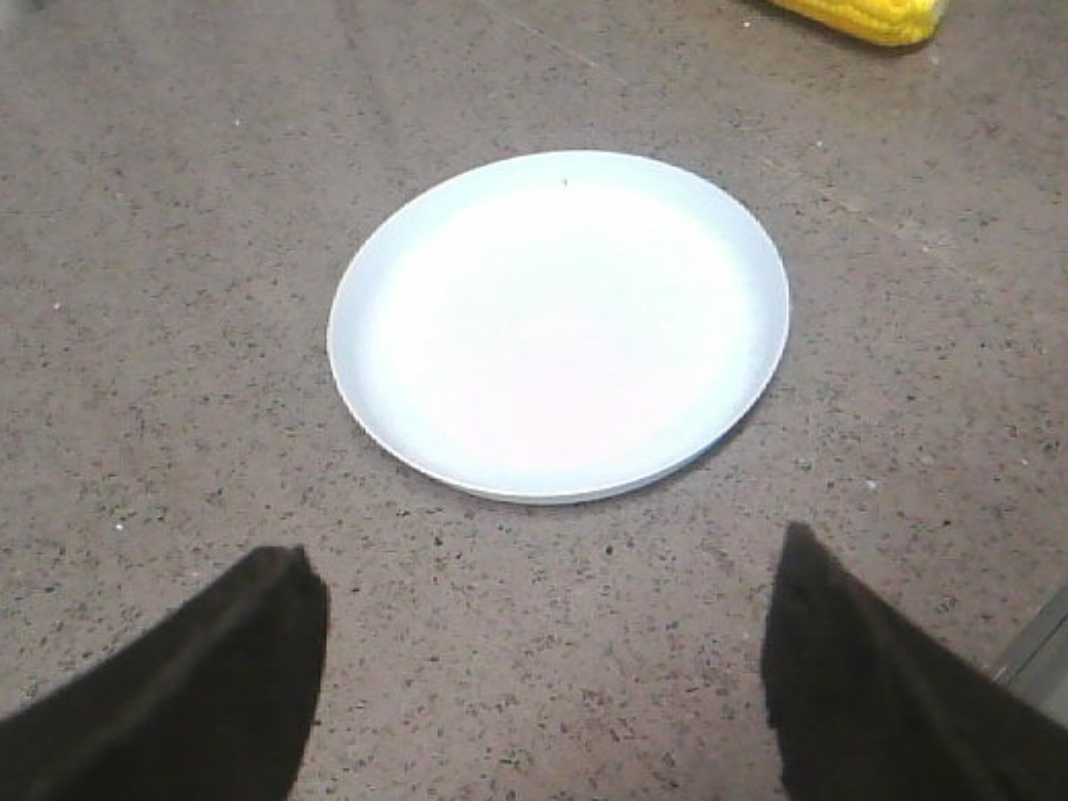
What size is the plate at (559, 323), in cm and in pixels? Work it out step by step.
Actual size ≈ 18.2 cm
Opposite edges: (329, 326), (787, 326)
Size in pixels = 787 - 329 = 458 px
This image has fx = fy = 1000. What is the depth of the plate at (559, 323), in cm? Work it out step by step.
Distance from the camera = focal length × actual size / size in pixels = 1000 × 18.2 / 458 = 39.7 cm
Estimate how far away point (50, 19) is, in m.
0.618
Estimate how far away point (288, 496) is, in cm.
38.2
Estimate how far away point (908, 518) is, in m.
0.349
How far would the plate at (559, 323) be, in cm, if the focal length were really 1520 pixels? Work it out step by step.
Distance from the camera = focal length × actual size / size in pixels = 1520 × 18.2 / 458 = 60.4 cm
